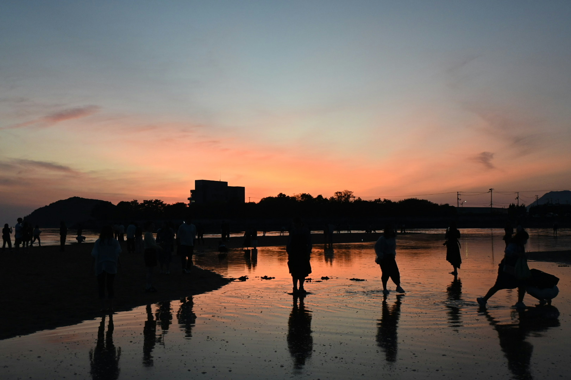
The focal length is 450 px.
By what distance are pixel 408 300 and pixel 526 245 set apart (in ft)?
79.3

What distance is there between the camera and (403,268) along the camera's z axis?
57.4 feet

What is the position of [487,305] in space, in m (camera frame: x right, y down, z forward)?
(4.42, 2.54, 9.89)

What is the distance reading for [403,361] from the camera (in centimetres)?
604

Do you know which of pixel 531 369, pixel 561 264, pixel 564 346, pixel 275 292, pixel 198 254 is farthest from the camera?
pixel 198 254

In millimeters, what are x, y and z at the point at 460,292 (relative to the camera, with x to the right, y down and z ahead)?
(4489, 2648, 11617)

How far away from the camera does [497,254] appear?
23703 mm

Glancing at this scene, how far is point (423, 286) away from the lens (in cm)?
1277

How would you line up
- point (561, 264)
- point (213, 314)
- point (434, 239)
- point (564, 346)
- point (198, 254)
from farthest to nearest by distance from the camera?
point (434, 239)
point (198, 254)
point (561, 264)
point (213, 314)
point (564, 346)

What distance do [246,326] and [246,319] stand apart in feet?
2.07

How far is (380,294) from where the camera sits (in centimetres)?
1157

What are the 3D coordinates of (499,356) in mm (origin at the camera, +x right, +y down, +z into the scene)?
(2928, 2274, 6184)

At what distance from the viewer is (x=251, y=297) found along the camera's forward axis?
1132 cm

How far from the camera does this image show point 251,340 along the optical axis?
7262 mm

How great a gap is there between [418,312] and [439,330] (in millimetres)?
1519

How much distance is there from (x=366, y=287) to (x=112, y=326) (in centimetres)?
700

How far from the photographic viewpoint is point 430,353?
6363 mm

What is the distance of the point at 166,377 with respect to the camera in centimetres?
546

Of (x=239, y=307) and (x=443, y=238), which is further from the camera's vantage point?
(x=443, y=238)

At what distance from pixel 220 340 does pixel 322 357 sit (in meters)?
1.83

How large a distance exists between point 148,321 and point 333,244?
2768 centimetres

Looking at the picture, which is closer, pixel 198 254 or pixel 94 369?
pixel 94 369
